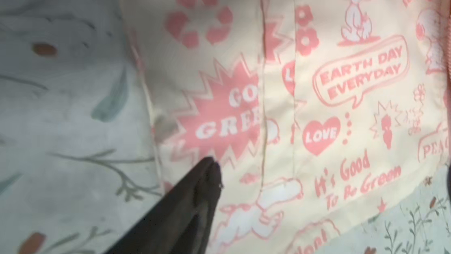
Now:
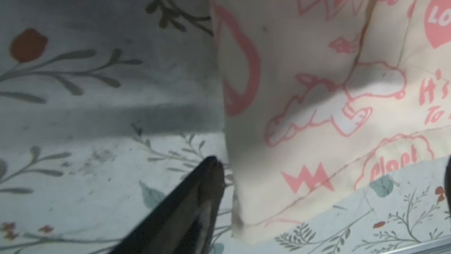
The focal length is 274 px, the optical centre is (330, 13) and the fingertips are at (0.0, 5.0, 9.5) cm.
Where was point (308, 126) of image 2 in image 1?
[234, 241]
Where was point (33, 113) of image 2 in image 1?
out of view
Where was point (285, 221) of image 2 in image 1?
out of view
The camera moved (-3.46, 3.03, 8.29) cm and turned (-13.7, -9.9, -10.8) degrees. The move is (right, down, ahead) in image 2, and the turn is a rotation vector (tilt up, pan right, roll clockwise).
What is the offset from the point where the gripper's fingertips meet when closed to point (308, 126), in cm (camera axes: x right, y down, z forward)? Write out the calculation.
Same point in image 1: (234, 241)
Lens distortion: small
Corrected for the turn = (234, 241) rotated by (13.7, 9.9, 10.8) degrees = (266, 126)
Parallax in x = 266 - 308 = -42 px
Pixels from centre = 266 - 330 = -64 px
Depth = (focal length * move right - pixels from centre * move ahead) / parallax = (274 * (-3.46) - (-64) * 8.29) / (-42) = (-948.04 - (-530.56)) / (-42) = -417.48 / (-42) = 9.9 cm
Right of the camera ≈ -0.8 cm
Down from the camera ≈ 3.8 cm
Offset = (right, down, depth) - fingertips = (-0.8, 3.8, 9.9) - (0.0, 5.0, 9.5) = (-0.8, -1.2, 0.4) cm
Between the fingers? maybe
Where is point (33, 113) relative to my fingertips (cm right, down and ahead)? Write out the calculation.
Same point in image 1: out of view, so can't triangulate
Depth by eye ≈ 8.8 cm
Right of the camera ≈ -9.7 cm
Down from the camera ≈ 3.0 cm
Offset = (right, down, depth) - fingertips = (-9.7, 3.0, 8.8) - (0.0, 5.0, 9.5) = (-9.7, -2.0, -0.7) cm
Between the fingers? no
